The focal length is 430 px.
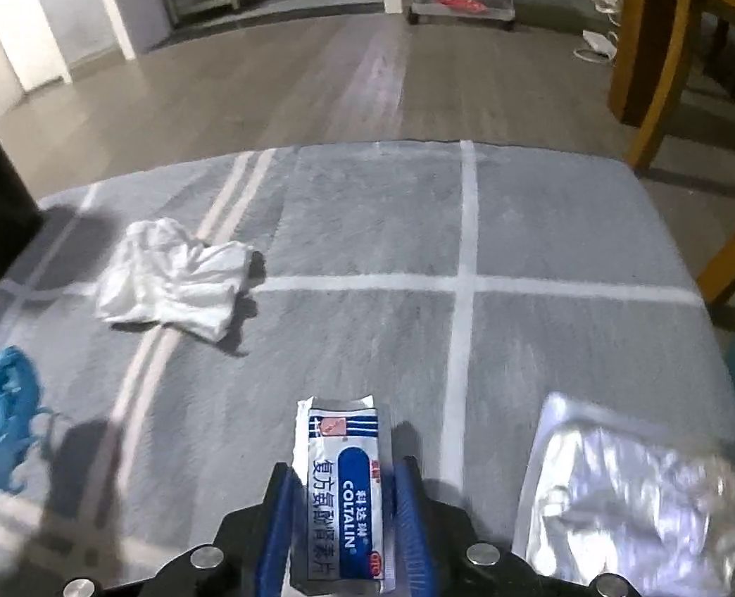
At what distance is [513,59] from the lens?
967mm

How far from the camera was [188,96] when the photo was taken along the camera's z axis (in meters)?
0.995

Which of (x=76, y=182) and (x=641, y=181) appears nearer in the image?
(x=641, y=181)

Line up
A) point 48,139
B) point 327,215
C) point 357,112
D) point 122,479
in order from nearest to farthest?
point 122,479, point 327,215, point 357,112, point 48,139

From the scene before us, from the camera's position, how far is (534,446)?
125 millimetres

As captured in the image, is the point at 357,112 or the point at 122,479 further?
the point at 357,112

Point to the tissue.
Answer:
(174, 287)

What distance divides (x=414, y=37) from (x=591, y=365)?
49.20 inches

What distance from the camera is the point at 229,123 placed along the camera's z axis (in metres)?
0.825

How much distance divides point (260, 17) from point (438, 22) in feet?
2.663

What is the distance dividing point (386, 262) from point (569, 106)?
0.836m

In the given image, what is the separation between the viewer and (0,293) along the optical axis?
19.7cm

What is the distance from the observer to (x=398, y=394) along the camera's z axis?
14.6cm

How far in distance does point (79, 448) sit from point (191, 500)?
61 millimetres

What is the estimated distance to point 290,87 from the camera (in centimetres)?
91.1

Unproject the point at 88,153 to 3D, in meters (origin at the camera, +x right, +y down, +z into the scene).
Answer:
(-0.691, -0.398, 0.895)

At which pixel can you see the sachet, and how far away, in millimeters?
(345, 509), 104 millimeters

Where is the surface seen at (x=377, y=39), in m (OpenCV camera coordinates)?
(0.038, -0.769, 1.114)

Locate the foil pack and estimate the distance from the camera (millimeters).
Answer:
(639,509), 100 millimeters

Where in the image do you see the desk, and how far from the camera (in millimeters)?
[558,220], 195 millimeters

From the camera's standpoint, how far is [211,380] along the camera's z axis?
0.512 feet
